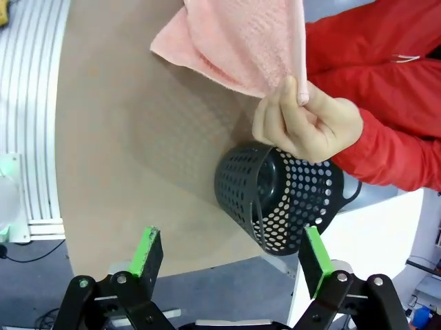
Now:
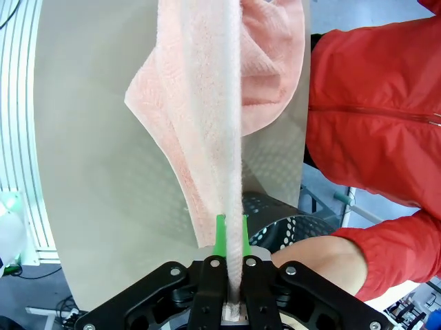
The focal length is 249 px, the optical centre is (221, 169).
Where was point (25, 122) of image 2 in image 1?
[35, 84]
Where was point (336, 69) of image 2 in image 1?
[313, 43]
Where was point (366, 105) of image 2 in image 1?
[340, 62]
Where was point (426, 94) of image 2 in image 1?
[384, 44]
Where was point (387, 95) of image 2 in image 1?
[355, 52]
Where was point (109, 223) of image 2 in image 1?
[121, 169]
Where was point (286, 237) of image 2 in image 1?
[285, 187]
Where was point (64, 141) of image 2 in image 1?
[87, 85]
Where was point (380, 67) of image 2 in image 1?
[347, 34]
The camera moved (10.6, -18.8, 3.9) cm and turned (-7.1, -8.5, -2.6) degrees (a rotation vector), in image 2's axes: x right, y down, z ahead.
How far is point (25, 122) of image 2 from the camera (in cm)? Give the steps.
Same point in image 1: (35, 84)
Lens distortion: too large to triangulate
Estimated depth ≈ 49.0 cm
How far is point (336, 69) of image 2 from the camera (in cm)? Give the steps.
Same point in image 1: (313, 43)
Lens distortion: too large to triangulate
Estimated depth ≈ 46.6 cm
